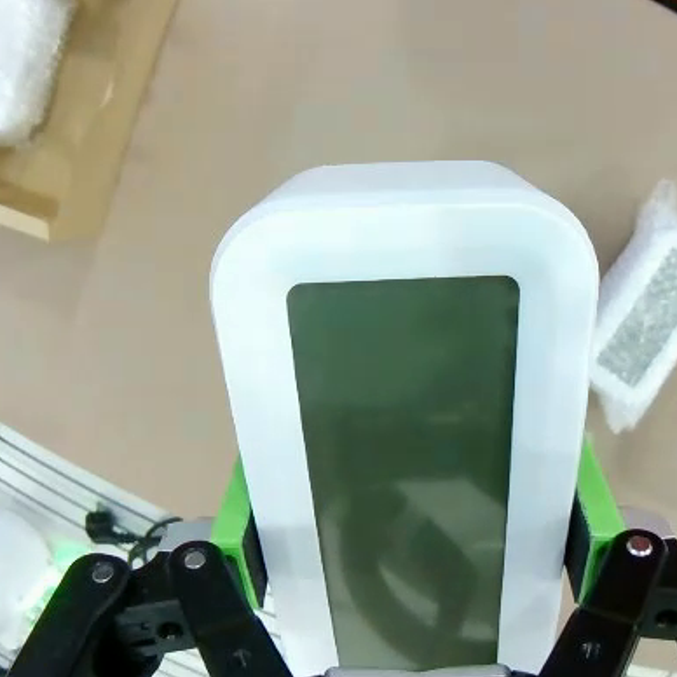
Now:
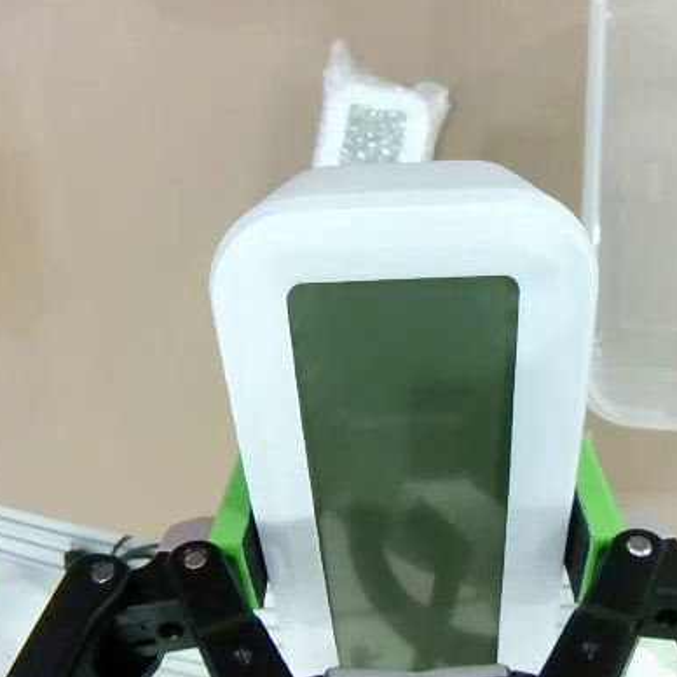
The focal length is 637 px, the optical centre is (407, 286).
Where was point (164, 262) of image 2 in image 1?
hidden
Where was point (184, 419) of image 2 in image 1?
hidden
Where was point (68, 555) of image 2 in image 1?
[89, 518]
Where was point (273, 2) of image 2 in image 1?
[609, 103]
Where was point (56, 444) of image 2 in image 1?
[183, 426]
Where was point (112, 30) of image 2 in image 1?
[438, 40]
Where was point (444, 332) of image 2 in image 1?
moved
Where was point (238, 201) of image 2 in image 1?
hidden
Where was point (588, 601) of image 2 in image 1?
on the gripper
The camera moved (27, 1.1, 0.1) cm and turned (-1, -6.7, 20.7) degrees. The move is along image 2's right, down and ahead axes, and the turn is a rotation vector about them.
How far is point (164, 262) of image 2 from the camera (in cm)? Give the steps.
Same point in image 1: hidden, so can't triangulate
Depth ≈ 52.0 cm
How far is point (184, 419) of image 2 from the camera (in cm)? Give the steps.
Same point in image 1: hidden, so can't triangulate
Depth ≈ 54.1 cm
